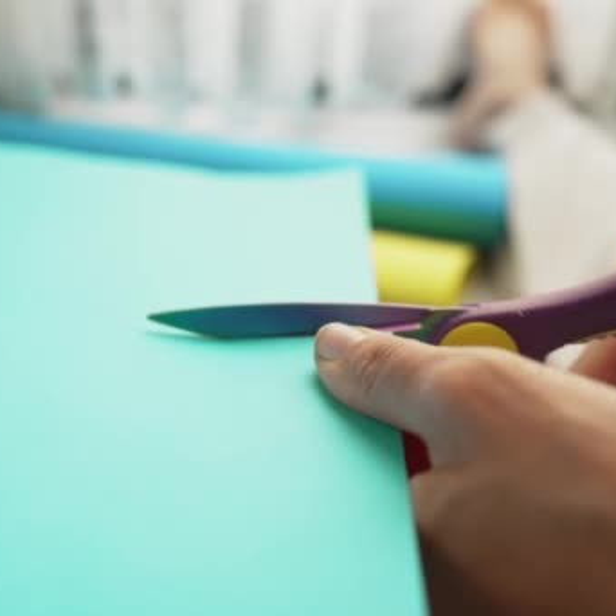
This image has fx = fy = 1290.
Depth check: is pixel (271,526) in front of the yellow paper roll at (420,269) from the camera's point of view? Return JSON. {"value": true}
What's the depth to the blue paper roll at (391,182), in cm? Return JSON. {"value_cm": 75.1}
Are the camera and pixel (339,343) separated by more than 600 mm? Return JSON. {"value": false}
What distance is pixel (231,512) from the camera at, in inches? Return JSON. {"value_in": 17.6}
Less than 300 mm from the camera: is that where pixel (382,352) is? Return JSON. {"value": false}
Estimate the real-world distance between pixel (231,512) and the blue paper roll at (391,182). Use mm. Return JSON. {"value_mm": 356}
